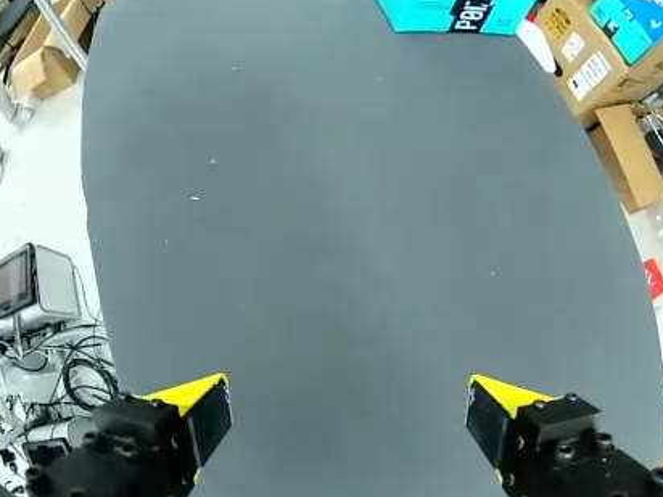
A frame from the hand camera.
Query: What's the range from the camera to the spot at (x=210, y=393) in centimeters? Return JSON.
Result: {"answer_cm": 9.3}
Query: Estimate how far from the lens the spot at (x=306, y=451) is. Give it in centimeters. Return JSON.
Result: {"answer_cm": 28.4}
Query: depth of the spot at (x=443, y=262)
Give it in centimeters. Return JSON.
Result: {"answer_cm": 33.2}
